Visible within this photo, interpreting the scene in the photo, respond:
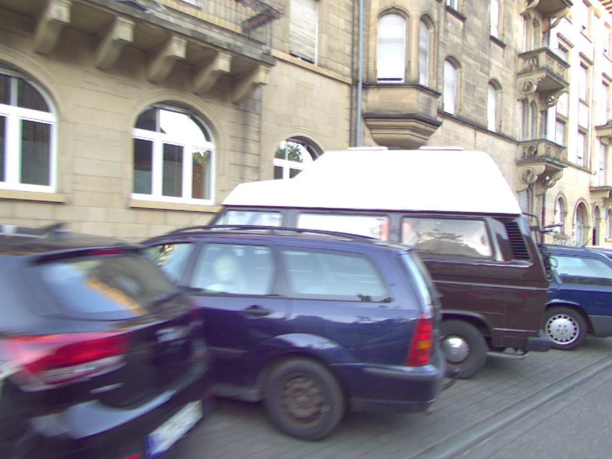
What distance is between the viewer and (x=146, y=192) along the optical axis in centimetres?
900

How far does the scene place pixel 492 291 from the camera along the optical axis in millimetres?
5390

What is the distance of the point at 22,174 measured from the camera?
290 inches

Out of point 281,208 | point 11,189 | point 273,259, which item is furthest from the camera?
point 11,189

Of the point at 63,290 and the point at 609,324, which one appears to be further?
the point at 609,324

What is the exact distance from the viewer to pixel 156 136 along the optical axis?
9.12 meters

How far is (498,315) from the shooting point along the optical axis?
538cm

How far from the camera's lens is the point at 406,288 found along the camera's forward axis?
3.53 metres

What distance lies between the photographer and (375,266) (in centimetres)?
373

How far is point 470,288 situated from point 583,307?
3163 mm

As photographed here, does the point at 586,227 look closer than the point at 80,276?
No

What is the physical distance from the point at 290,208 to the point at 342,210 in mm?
637

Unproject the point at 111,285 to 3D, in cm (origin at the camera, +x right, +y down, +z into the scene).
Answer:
(-106, 29, 255)

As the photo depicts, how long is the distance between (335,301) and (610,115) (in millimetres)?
34359

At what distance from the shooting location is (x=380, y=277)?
11.9 feet

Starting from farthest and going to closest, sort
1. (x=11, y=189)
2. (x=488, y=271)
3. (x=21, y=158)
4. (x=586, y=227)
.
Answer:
(x=586, y=227)
(x=21, y=158)
(x=11, y=189)
(x=488, y=271)

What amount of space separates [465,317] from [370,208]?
1539 mm

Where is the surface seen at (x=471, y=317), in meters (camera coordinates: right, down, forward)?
(1.78, 0.93, 5.56)

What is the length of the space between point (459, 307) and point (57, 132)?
6.58 meters

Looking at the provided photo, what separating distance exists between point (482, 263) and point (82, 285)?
433 centimetres

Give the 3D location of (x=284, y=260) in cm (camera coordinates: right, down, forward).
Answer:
(-18, 24, 391)

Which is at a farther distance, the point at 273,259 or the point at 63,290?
the point at 273,259

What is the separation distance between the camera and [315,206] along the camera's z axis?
235 inches
